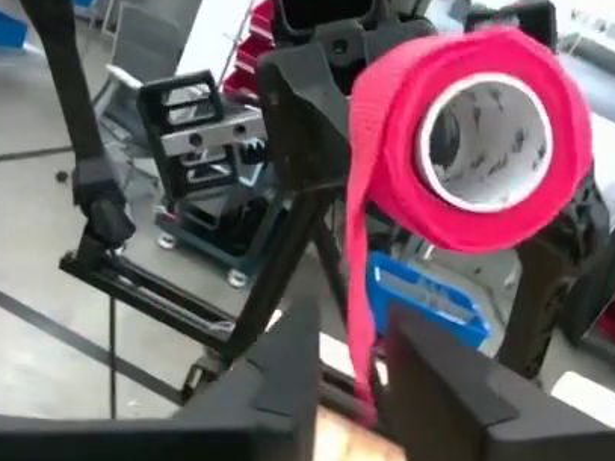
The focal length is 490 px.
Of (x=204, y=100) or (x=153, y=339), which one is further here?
(x=153, y=339)

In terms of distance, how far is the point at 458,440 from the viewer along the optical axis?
0.216ft

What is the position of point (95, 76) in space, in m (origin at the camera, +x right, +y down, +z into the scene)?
(-1.585, -1.155, 3.649)

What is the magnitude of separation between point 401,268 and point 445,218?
2320 mm

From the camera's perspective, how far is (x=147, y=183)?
3208mm

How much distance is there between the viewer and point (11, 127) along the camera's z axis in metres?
3.22

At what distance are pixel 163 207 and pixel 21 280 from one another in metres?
0.86

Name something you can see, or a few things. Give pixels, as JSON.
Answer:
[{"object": "loose red strip", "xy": [357, 269]}]

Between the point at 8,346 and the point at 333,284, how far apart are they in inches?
58.73

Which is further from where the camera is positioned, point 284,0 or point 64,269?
point 64,269

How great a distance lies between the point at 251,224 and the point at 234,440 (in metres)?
2.73

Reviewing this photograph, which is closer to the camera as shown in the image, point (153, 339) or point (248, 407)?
point (248, 407)

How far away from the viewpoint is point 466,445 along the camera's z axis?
0.210ft

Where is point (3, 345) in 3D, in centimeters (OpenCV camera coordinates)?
(-102.3, 38.7, 163.0)

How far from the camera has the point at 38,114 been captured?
3647 mm

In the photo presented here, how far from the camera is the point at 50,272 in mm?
2076

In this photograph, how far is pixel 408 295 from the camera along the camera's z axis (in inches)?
83.41

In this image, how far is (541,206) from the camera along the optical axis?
10.8 cm
